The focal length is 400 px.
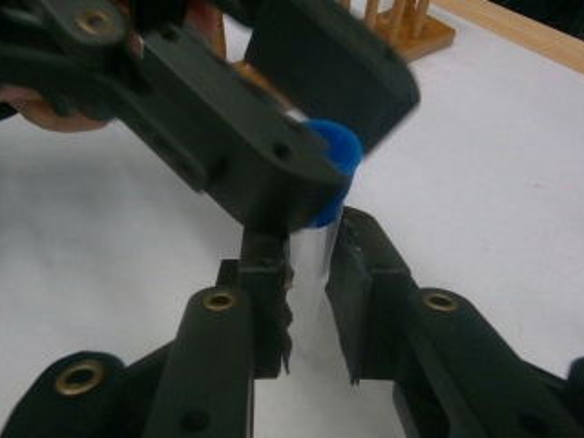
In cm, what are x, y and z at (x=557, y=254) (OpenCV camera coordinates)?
(15.8, 2.1, 24.6)

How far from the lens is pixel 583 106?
334mm

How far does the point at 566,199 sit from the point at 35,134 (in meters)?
0.392

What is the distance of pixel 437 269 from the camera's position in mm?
238

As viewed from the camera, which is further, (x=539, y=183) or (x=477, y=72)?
(x=477, y=72)

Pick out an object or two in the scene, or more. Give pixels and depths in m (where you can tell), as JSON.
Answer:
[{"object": "clear tube", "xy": [305, 274]}, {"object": "blue cap", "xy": [338, 156], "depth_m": 0.069}]

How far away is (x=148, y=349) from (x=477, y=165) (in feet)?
0.817

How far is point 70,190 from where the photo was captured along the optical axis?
0.882ft

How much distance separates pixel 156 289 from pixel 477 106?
0.938 feet

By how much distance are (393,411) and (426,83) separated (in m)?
0.274

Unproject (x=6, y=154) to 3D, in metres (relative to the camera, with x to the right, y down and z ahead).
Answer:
(-0.219, -0.050, 0.289)

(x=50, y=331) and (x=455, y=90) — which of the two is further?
(x=455, y=90)

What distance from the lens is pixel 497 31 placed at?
448 millimetres

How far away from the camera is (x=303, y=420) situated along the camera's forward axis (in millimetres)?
185

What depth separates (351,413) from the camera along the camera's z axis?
0.616 ft

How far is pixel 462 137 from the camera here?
309mm

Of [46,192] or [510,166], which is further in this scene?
[510,166]

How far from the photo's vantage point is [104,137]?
0.995 feet
